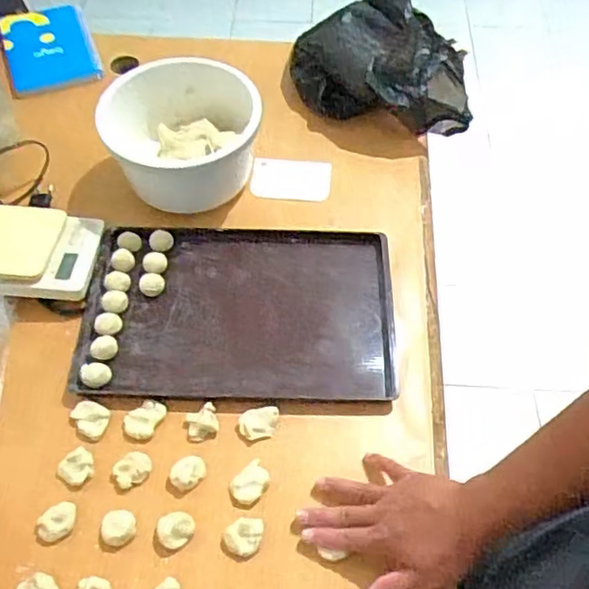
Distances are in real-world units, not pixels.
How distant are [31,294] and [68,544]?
302 millimetres

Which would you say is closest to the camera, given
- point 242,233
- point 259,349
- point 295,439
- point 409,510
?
point 409,510

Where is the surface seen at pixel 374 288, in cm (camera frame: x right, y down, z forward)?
(10.2, -0.7, 78.9)

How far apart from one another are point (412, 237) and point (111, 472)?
0.478 meters

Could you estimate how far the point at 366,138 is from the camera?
3.063 feet

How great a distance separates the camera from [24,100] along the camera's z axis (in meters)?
1.033

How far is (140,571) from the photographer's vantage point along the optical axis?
603 mm

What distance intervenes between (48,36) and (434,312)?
83.5cm

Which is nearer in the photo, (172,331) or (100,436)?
(100,436)

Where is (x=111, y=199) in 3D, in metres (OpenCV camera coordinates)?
(-0.301, -0.155, 1.006)

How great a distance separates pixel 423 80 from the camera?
89.8cm

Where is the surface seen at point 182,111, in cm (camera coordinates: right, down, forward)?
(-16.9, -27.5, 92.5)

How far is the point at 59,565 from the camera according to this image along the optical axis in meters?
0.606

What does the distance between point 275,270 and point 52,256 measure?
285 millimetres

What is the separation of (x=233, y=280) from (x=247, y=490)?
28.0cm

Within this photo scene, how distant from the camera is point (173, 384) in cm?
71.2

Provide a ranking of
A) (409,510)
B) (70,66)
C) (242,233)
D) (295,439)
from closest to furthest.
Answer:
(409,510) < (295,439) < (242,233) < (70,66)

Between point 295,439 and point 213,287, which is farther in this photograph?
point 213,287

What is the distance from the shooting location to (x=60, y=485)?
0.650 meters

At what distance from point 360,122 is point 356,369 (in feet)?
1.330

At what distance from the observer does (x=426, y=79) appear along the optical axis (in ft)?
2.948

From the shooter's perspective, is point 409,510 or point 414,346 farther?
point 414,346

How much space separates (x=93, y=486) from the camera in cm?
64.7
